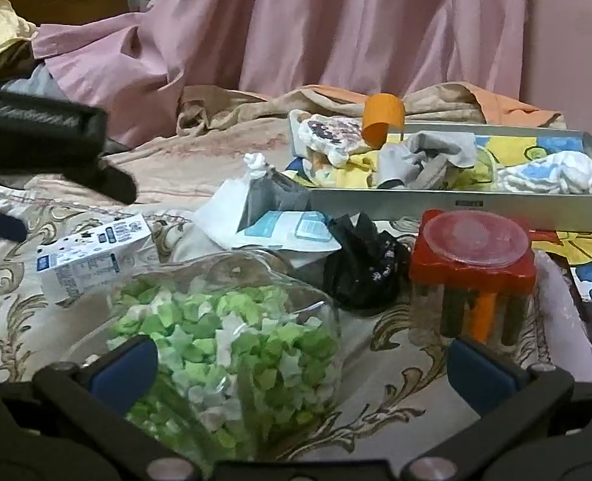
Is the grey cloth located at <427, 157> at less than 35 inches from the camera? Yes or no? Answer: Yes
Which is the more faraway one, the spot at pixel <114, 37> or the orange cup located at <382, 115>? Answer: From the camera's viewpoint, the farther of the spot at pixel <114, 37> and the orange cup located at <382, 115> is the spot at pixel <114, 37>.
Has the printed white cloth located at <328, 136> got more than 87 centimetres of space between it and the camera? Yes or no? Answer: No
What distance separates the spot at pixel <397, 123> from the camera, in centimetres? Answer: The distance between the lens and the spot at pixel <397, 123> is 41.8 centimetres.
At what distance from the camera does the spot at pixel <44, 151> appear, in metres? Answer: From the viewpoint of this photo, the spot at pixel <44, 151> is 0.182 metres away.
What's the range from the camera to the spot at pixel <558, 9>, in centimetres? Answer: The depth of the spot at pixel <558, 9> is 58.9 centimetres.
